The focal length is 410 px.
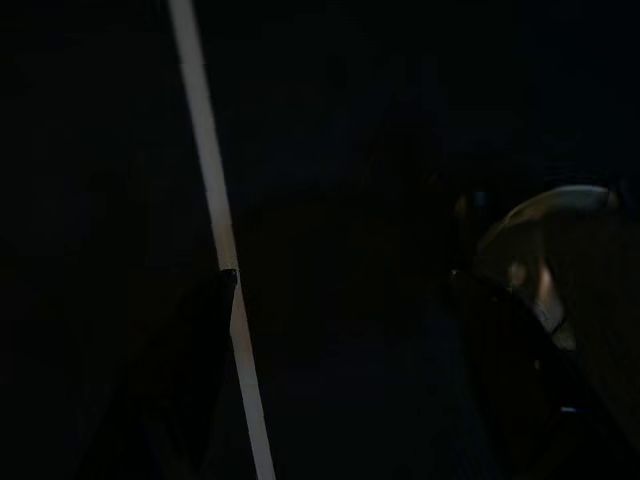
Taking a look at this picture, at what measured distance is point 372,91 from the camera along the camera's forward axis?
1.784 ft

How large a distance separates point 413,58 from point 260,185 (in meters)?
0.26

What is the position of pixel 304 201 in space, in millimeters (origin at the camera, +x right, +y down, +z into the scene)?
(-26, -51, 555)

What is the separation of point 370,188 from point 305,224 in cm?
10.0

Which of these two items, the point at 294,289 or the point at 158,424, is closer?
the point at 158,424

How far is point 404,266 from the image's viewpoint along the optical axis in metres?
0.54

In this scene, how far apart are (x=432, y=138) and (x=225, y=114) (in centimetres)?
28.3

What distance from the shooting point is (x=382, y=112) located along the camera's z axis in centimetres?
54.0

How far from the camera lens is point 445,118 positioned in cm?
53.2

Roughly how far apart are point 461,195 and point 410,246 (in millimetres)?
93

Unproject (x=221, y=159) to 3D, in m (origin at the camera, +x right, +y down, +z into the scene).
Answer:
(-0.141, -0.110, 0.564)

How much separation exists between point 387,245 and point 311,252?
10.3cm

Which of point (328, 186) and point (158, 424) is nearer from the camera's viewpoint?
point (158, 424)

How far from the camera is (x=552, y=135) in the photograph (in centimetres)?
52.1

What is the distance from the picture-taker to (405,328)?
54.4 cm

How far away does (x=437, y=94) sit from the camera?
53.2 cm

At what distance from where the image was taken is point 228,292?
9.9 cm

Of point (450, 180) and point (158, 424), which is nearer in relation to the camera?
point (158, 424)

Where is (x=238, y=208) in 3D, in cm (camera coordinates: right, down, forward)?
(-11.7, -4.2, 56.3)

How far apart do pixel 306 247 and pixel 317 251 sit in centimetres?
1.6

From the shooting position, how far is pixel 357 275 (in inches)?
21.66
